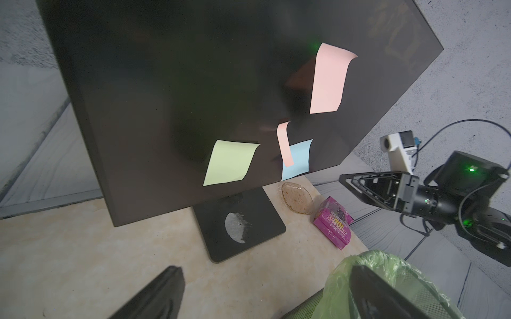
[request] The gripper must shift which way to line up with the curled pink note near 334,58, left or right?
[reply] right
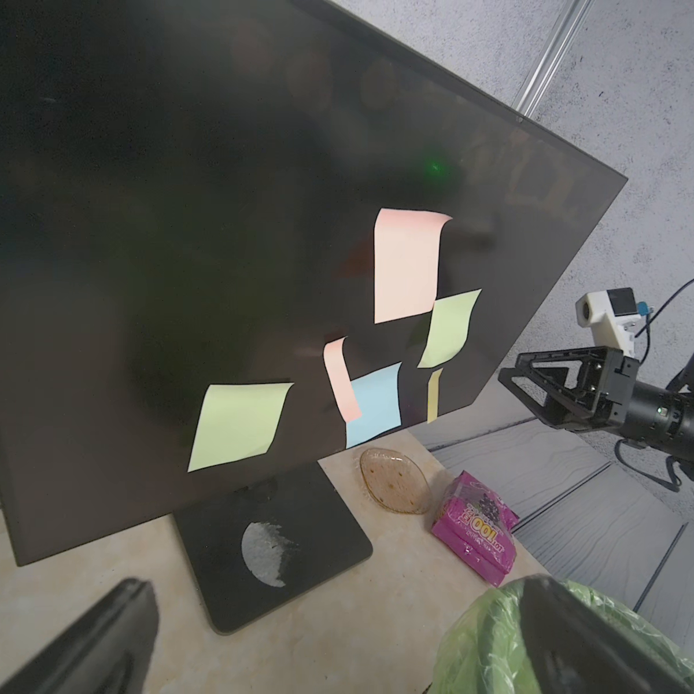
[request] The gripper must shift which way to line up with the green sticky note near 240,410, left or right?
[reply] left
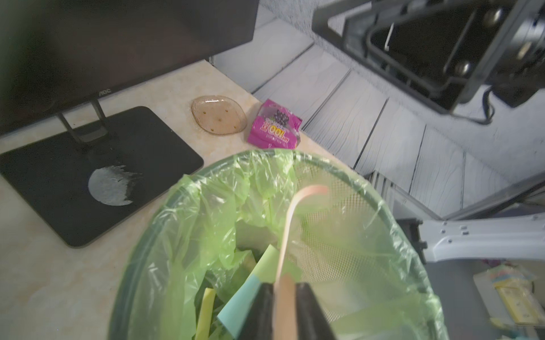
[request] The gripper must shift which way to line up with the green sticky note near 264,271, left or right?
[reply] left
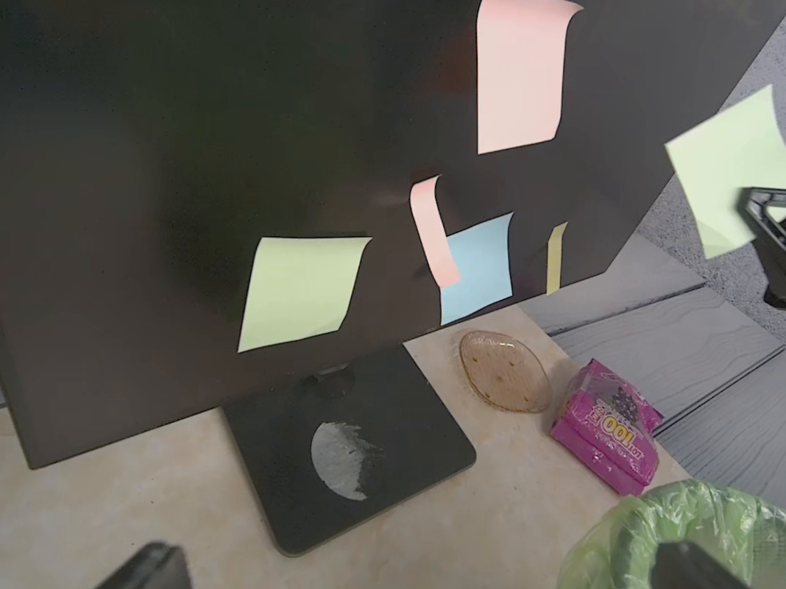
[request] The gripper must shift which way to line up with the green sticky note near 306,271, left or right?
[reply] left
